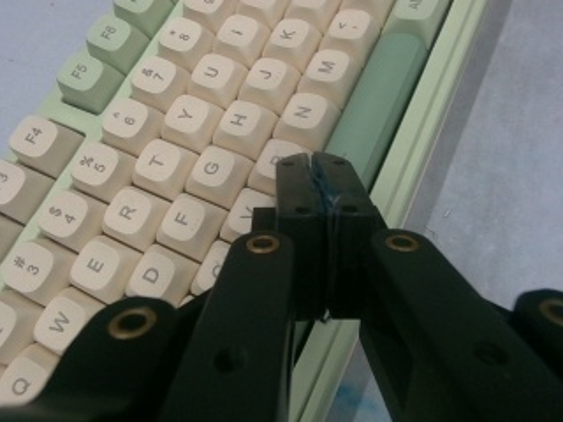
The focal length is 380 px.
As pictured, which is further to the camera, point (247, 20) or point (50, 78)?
point (50, 78)

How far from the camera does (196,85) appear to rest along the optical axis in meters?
0.13

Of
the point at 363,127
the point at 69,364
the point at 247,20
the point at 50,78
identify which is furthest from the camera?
the point at 50,78

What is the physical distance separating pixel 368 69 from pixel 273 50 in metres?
0.03

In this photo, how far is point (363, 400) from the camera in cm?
11.5

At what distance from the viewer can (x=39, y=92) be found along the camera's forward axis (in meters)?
0.20

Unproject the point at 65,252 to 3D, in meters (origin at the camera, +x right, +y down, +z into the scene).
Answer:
(-0.068, 0.013, 0.122)

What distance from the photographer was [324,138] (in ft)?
0.40

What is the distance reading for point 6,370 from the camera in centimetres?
11.0

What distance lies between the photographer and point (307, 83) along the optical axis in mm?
127

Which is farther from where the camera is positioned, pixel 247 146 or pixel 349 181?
pixel 247 146

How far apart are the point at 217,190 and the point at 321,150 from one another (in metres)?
0.04

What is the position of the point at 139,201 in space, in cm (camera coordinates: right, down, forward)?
(-4.5, -0.3, 12.2)

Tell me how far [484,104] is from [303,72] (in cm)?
7.0

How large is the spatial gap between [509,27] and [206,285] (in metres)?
0.15

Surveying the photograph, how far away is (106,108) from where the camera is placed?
0.471 feet

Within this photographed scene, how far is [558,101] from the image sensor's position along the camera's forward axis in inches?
5.36

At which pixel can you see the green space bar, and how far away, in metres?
(379, 94), 0.121 metres

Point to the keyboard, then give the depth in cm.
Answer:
(138, 150), 13.1 cm
